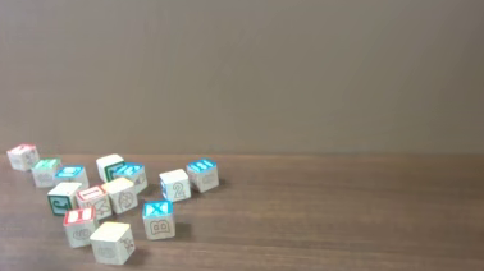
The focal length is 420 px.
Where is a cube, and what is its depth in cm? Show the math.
Location: (112, 238)
Opposite edges: (91, 242), (133, 242)
Apparent size = 133 - 91 = 42 px
Physical size ~ 4.0 cm
Distance from the camera = focal length * physical size / apparent size = 420 * 4.0 / 42 = 40.0 cm
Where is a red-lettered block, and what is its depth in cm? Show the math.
Location: (92, 197)
Opposite edges: (89, 188), (98, 218)
Apparent size = sqrt((98 - 89)**2 + (218 - 188)**2) = 31 px
Physical size ~ 3.8 cm
Distance from the camera = focal length * physical size / apparent size = 420 * 3.8 / 31 = 51.5 cm
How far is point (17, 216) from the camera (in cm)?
49.6
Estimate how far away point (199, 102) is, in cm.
61.5
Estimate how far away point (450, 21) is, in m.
0.523
